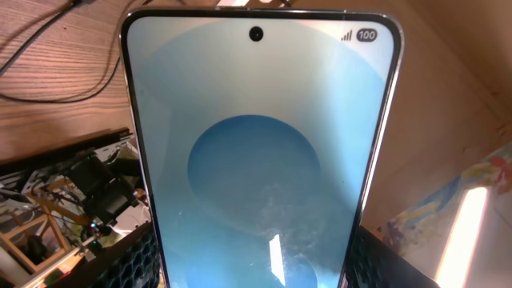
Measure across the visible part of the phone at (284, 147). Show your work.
Real size ≈ 7.1 cm
Edges: (139, 147), (378, 147)
Apparent size = 378 - 139 = 239 px
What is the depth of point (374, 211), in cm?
94.0
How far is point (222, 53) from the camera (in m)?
0.066
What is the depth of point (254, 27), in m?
0.064
